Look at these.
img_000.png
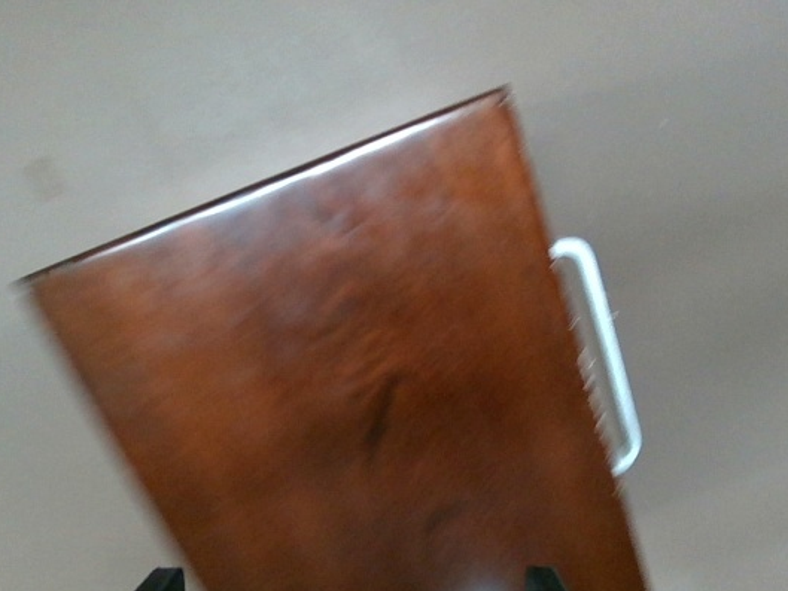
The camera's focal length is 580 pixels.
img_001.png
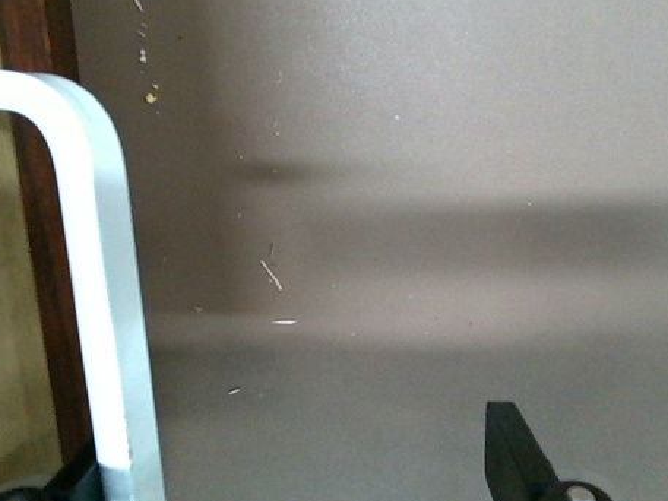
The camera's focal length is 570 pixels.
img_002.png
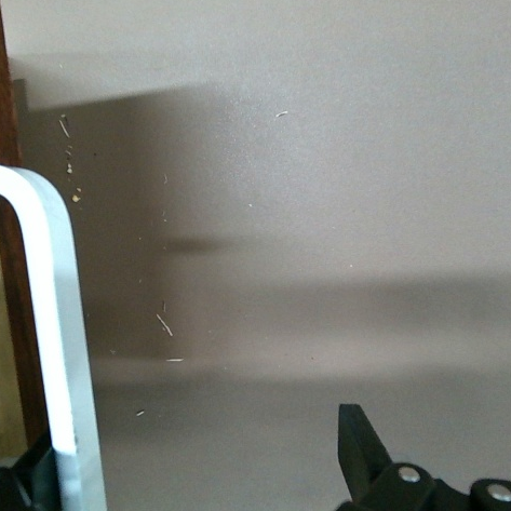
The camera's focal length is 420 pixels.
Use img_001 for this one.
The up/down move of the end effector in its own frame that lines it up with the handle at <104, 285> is 5.1 centimetres up.
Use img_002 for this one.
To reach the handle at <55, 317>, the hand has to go left.
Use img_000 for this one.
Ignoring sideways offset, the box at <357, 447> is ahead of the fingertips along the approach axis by 15.3 centimetres.
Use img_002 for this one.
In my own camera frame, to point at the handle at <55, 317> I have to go up.
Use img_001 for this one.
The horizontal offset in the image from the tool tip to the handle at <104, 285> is 3.8 centimetres to the left.
